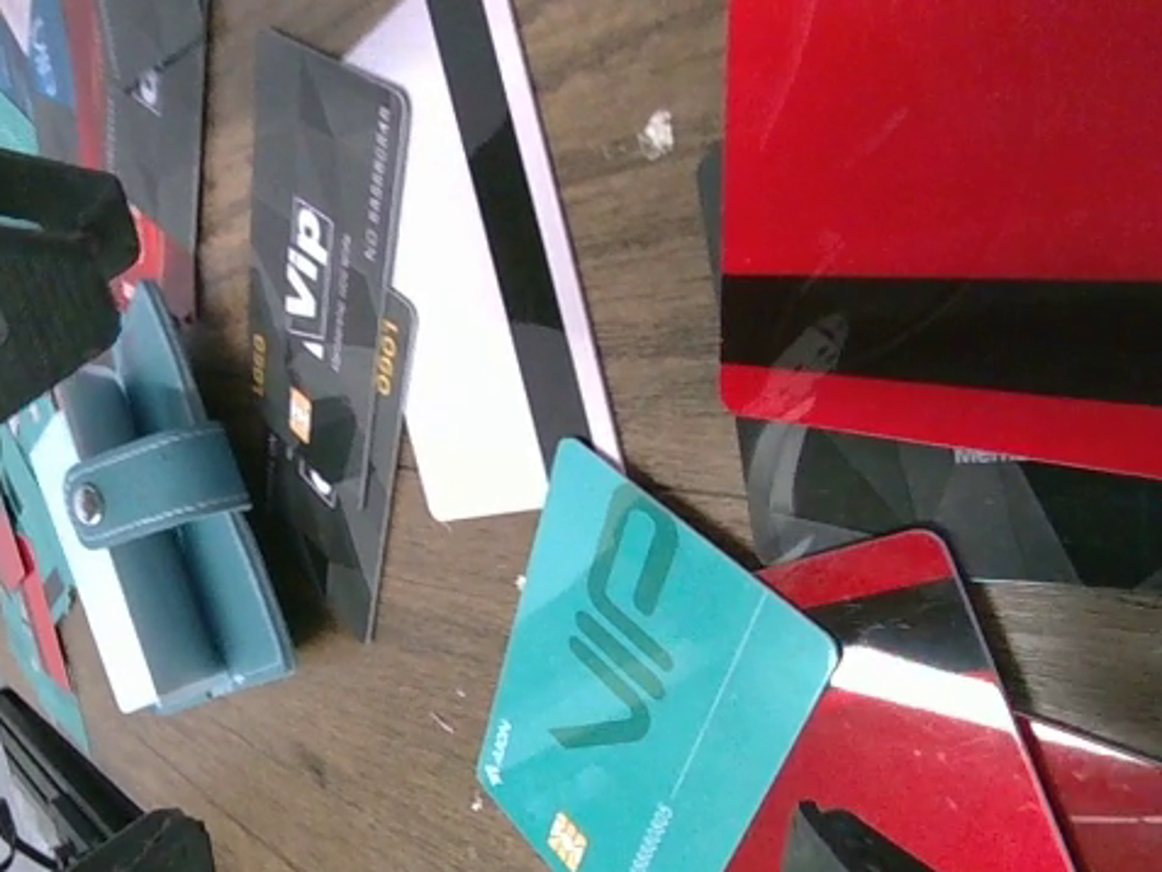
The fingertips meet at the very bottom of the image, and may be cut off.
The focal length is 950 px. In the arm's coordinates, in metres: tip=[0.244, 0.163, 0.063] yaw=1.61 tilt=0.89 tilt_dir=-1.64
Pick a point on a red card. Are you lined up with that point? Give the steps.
Red card: pixel (912, 741)
Spot straight below the gripper: (802, 694)
Error right in the picture ≈ 0.015 m
Error up in the picture ≈ -0.001 m
Picture right, in the arm's axes = (cos(yaw), sin(yaw)) = (cos(1.61), sin(1.61)) = (-0.039, 0.999)
Picture up, in the arm's axes = (-sin(yaw), cos(yaw)) = (-0.999, -0.039)
Move = error right * picture right + error up * picture up = 0.015 * (-0.039, 0.999) + (-0.001) * (-0.999, -0.039) = (0.000, 0.015) m
Goal = tip + move = (0.244, 0.163) + (0.000, 0.015) = (0.244, 0.178) m
Distance to move = sqrt(0.000^2 + 0.015^2) = 0.015 m
Lined up (within 0.02 m)? 0.015 < 0.02, so yes
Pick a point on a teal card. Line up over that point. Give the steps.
Teal card: pixel (663, 680)
Spot straight below the gripper: (802, 694)
Error right in the picture ≈ -0.023 m
Error up in the picture ≈ -0.008 m
Picture right, in the arm's axes = (cos(yaw), sin(yaw)) = (cos(1.61), sin(1.61)) = (-0.039, 0.999)
Picture up, in the arm's axes = (-sin(yaw), cos(yaw)) = (-0.999, -0.039)
Move = error right * picture right + error up * picture up = -0.023 * (-0.039, 0.999) + (-0.008) * (-0.999, -0.039) = (0.009, -0.023) m
Goal = tip + move = (0.244, 0.163) + (0.009, -0.023) = (0.253, 0.140) m
Distance to move = sqrt(0.009^2 + (-0.023)^2) = 0.025 m
Lined up before the move (within 0.02 m)? 0.025 >= 0.02, so no
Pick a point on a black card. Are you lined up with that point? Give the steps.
Black card: pixel (327, 120)
Spot straight below the gripper: (802, 694)
Error right in the picture ≈ -0.108 m
Error up in the picture ≈ 0.074 m
Picture right, in the arm's axes = (cos(yaw), sin(yaw)) = (cos(1.61), sin(1.61)) = (-0.039, 0.999)
Picture up, in the arm's axes = (-sin(yaw), cos(yaw)) = (-0.999, -0.039)
Move = error right * picture right + error up * picture up = -0.108 * (-0.039, 0.999) + 0.074 * (-0.999, -0.039) = (-0.070, -0.111) m
Goal = tip + move = (0.244, 0.163) + (-0.070, -0.111) = (0.174, 0.052) m
Distance to move = sqrt((-0.070)^2 + (-0.111)^2) = 0.131 m
Lined up (within 0.02 m)? 0.131 >= 0.02, so no
